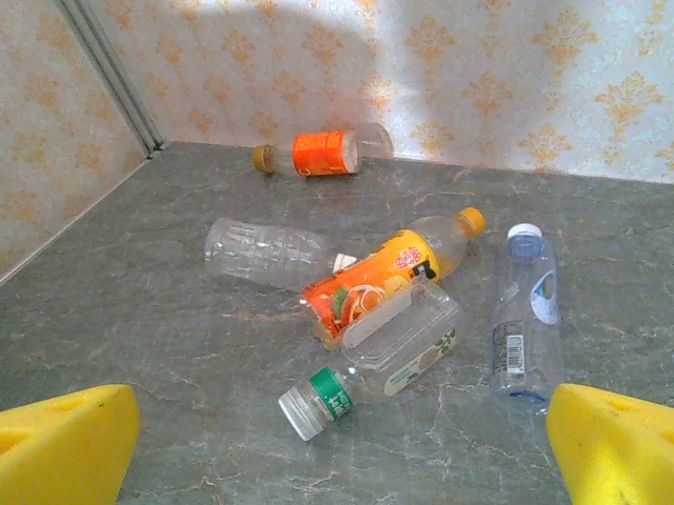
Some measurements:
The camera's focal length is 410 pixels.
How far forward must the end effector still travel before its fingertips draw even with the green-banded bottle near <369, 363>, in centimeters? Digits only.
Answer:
18
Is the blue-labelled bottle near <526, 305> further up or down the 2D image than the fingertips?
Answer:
Up
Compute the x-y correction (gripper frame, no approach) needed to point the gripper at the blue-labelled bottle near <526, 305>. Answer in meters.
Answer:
right 0.15; down 0.12
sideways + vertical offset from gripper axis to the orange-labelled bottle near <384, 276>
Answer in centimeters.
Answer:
right 4; down 11
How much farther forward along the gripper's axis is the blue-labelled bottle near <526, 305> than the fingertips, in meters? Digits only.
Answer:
0.21
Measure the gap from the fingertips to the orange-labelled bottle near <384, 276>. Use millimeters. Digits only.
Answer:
283
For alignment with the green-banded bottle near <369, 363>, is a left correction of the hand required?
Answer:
No
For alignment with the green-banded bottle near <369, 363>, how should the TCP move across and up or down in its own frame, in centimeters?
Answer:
right 2; down 15
